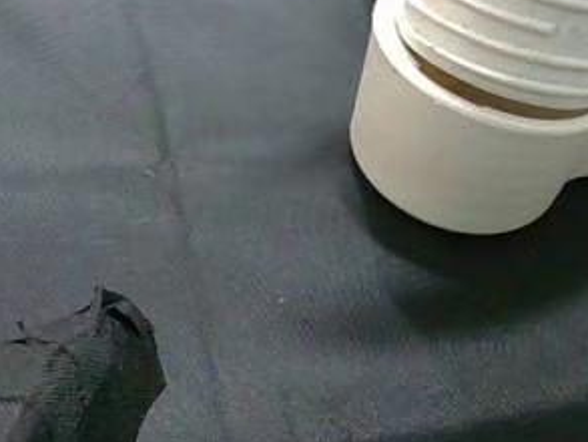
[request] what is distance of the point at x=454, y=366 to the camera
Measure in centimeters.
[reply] 17 centimeters
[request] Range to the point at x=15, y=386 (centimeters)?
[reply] 8 centimeters
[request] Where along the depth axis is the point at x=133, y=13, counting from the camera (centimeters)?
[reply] 22 centimeters
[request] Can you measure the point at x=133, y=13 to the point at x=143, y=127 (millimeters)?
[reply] 43 millimeters
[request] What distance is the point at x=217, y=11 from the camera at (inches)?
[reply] 9 inches
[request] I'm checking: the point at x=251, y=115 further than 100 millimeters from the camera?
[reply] yes
